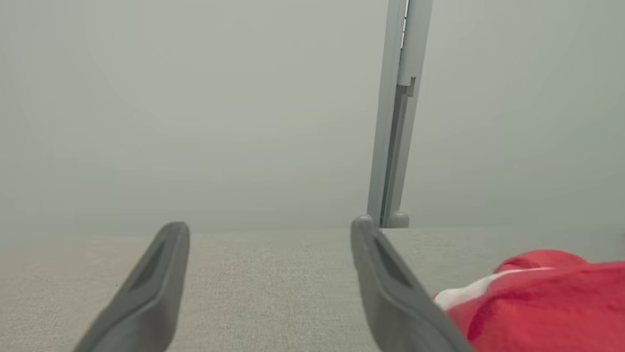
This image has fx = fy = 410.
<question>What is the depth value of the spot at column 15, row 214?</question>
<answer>It's about 0.692 meters away.</answer>
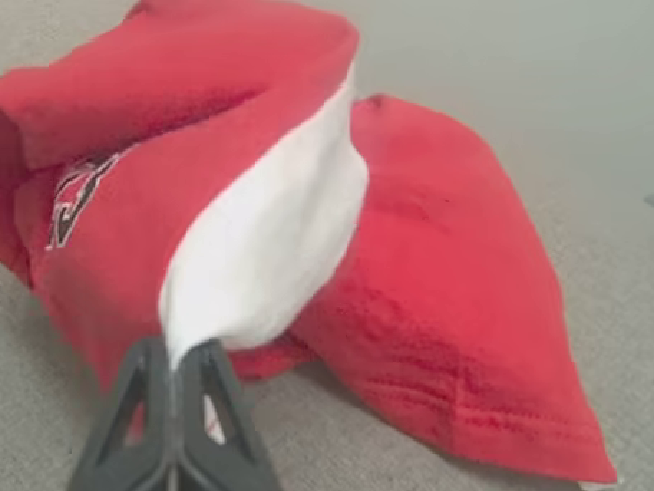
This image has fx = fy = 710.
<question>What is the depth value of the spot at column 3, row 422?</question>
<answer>It's about 0.211 meters away.</answer>
